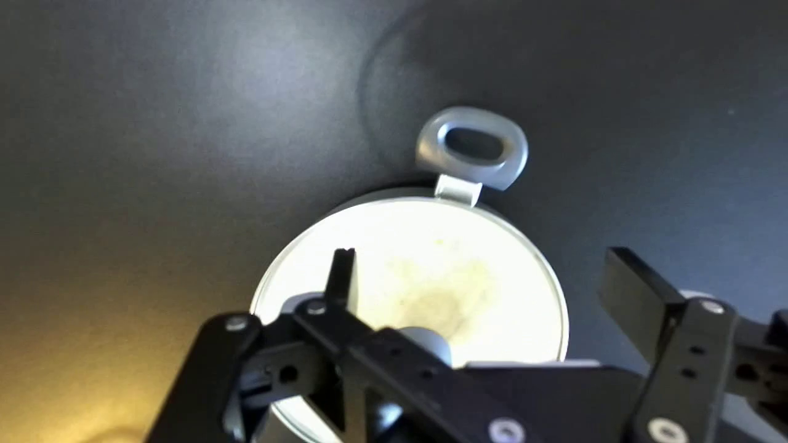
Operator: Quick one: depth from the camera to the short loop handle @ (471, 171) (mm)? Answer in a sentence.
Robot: Relative to the camera, the short loop handle @ (471, 171) sits at a depth of 336 mm.
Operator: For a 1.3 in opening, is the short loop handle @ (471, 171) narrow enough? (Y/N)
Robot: N
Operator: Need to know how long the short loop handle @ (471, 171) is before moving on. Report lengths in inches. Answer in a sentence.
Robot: The longest side of the short loop handle @ (471, 171) is approximately 3 in.
